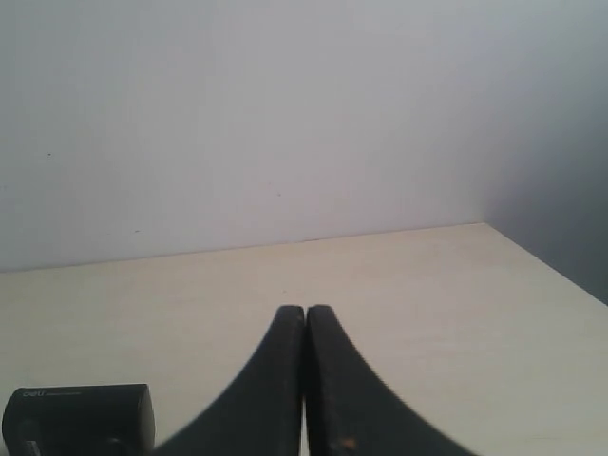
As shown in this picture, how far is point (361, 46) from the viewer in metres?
0.576

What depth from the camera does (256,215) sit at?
653 mm

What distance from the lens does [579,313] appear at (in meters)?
0.505

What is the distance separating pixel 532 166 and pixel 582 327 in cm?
27.9

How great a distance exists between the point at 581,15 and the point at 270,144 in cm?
43.1

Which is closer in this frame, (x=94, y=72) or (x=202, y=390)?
(x=202, y=390)

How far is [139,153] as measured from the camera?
59.2 cm

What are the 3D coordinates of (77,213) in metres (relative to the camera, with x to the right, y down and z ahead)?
(-0.291, 0.005, 0.609)

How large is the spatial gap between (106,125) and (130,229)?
0.141 m

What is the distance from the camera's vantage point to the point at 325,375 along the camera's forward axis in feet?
0.273

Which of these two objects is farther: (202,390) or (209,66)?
(209,66)

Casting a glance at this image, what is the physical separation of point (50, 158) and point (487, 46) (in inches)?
22.09

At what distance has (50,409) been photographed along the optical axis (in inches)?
12.99

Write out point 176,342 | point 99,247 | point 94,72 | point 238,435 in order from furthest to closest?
point 99,247, point 94,72, point 176,342, point 238,435

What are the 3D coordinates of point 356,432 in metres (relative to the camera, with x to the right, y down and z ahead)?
(0.008, 0.031, 0.066)

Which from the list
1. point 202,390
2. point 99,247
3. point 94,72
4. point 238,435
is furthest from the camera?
point 99,247

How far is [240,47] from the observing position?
0.561 m

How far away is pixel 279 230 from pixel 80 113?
293 millimetres

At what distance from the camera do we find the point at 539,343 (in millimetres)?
462

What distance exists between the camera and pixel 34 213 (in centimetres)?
59.9

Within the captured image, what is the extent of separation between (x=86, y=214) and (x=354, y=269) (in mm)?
355

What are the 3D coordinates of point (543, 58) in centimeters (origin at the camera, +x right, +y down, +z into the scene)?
(31.6, -19.7, 61.9)

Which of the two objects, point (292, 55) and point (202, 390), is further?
point (292, 55)
